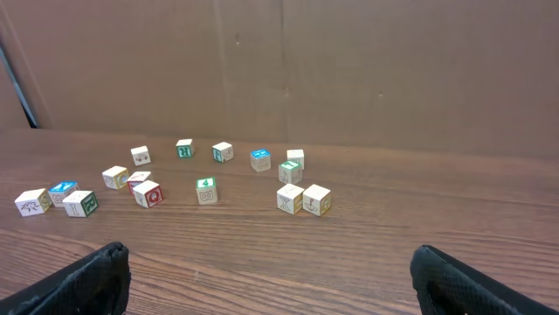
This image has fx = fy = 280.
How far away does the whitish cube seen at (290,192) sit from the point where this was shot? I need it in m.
0.407
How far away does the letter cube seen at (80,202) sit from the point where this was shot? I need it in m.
0.419
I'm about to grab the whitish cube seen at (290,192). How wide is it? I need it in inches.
1.4
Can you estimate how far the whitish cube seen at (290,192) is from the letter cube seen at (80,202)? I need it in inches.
12.3
